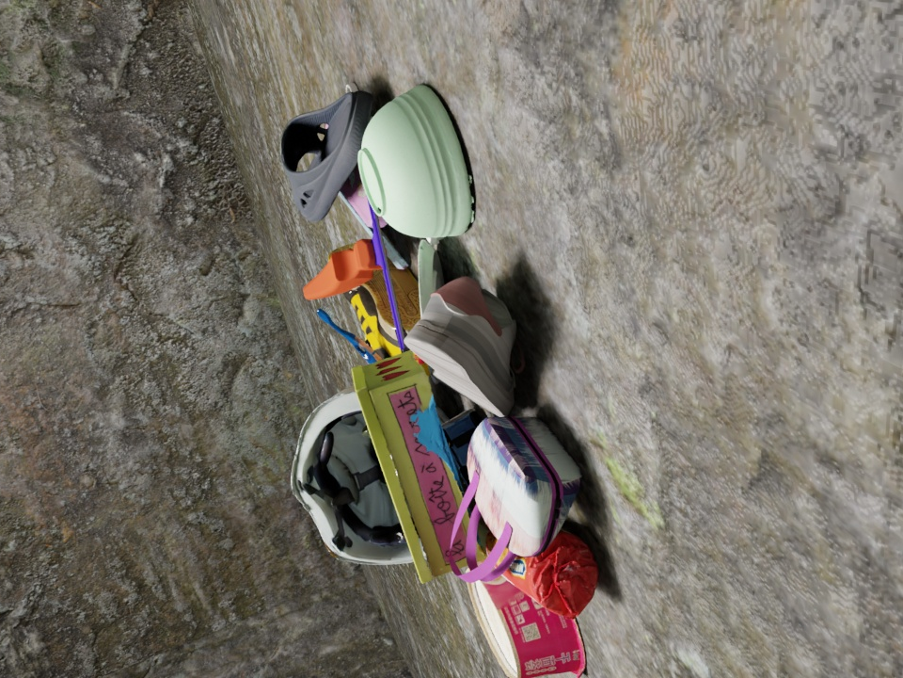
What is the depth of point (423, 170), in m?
0.800
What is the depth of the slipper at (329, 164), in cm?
104.0
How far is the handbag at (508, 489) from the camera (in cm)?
82.0
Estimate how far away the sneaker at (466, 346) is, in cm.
81.9
